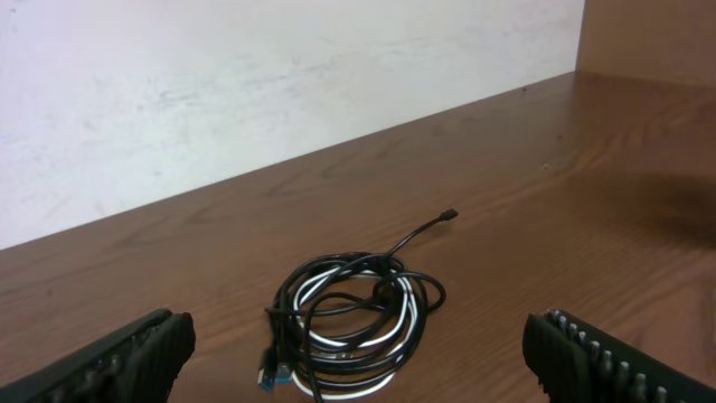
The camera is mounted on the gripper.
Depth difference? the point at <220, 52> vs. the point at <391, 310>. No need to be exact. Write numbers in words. nine inches
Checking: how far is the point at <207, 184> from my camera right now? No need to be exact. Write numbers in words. twenty-three inches
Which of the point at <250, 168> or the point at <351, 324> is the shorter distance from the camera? the point at <351, 324>
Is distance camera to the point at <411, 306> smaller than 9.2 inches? no
